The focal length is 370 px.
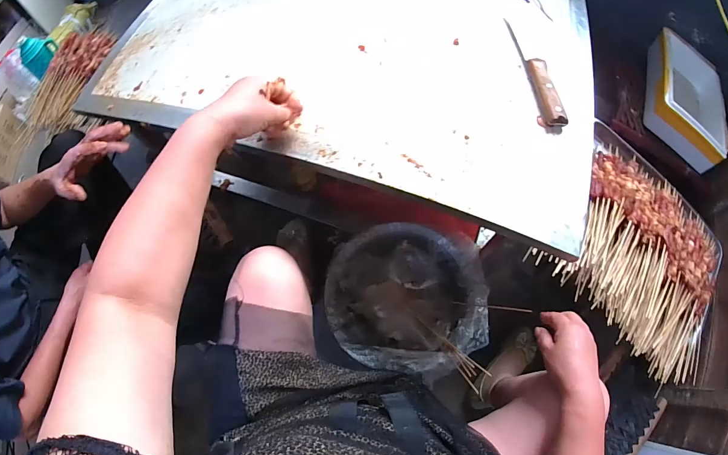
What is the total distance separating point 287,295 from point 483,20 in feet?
1.736

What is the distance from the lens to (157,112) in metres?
0.491

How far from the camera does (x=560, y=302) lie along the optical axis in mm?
893

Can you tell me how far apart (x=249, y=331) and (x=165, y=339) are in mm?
170

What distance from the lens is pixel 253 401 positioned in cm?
41.8

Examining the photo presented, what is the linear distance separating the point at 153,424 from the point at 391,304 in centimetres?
55.8

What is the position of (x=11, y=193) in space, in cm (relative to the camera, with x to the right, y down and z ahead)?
(-65.2, -8.6, 45.7)

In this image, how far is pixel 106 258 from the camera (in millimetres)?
252

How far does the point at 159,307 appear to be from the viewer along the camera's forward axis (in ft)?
0.900

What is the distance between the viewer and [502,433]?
0.424 m

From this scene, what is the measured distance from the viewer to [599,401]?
340 millimetres

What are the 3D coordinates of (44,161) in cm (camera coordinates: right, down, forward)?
(-62.2, -15.1, 52.1)

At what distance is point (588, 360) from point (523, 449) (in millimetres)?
144

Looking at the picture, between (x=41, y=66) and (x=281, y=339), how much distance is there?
1.680 meters

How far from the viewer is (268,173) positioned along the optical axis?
1.042 meters

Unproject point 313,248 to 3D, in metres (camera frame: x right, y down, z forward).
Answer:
(-0.128, 0.052, 0.934)

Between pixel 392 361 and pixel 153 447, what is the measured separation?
1.553 feet

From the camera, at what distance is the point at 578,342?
1.284 ft
